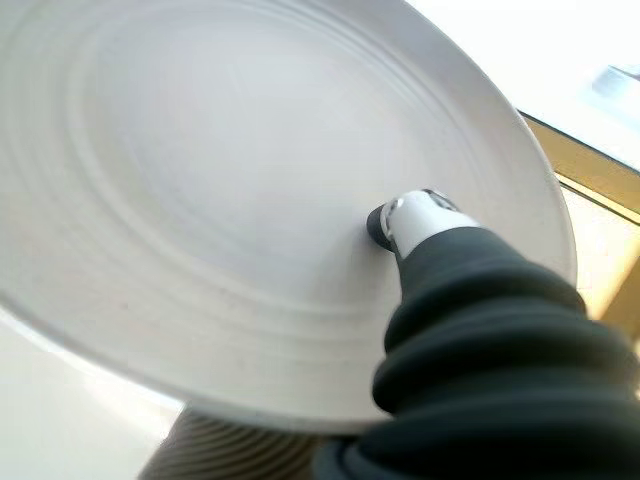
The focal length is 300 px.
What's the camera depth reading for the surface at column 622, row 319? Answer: ~47.4 centimeters
